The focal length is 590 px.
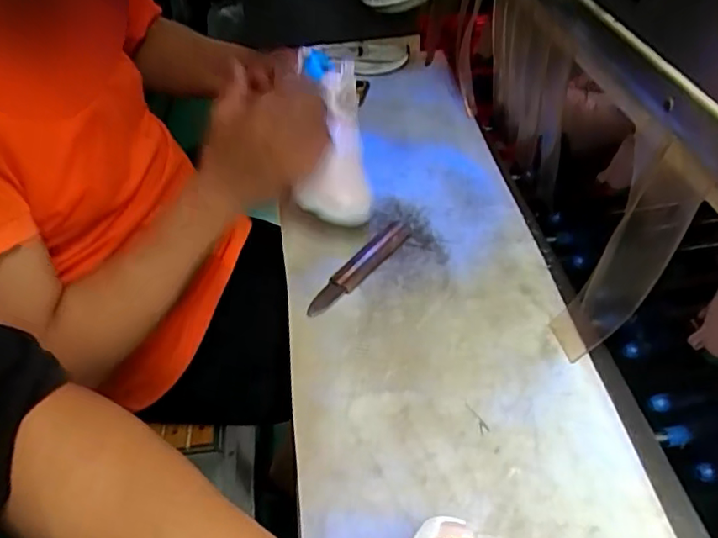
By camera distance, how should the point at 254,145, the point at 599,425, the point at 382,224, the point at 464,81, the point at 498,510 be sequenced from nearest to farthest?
the point at 498,510 → the point at 599,425 → the point at 254,145 → the point at 382,224 → the point at 464,81

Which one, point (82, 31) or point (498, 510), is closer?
point (498, 510)

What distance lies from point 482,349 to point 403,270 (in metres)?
0.137

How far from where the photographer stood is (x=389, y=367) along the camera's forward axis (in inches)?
21.66

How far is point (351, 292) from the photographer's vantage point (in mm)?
627

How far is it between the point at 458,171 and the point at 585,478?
431 mm

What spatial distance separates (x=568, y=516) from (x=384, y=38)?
83.9 cm

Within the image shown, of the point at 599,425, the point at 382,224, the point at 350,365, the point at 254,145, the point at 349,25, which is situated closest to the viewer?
the point at 599,425

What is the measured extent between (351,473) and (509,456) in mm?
129

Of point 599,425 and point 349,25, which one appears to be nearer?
point 599,425

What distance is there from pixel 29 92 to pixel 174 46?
271 millimetres

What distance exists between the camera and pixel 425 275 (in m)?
0.646

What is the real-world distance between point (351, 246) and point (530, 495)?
33.1 cm

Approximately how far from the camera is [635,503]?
442mm

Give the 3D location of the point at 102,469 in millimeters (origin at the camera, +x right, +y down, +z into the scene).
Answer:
(-147, 115, 336)

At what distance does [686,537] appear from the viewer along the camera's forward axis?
1.413 ft

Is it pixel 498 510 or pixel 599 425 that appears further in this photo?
pixel 599 425

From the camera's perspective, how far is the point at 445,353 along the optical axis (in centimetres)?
56.1

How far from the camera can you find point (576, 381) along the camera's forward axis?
1.734ft

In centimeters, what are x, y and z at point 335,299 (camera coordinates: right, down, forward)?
(-2.5, 3.2, 61.7)

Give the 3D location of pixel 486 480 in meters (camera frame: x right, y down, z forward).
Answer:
(0.100, 0.165, 0.460)

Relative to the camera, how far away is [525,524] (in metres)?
0.434

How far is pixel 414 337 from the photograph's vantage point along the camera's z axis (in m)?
0.578
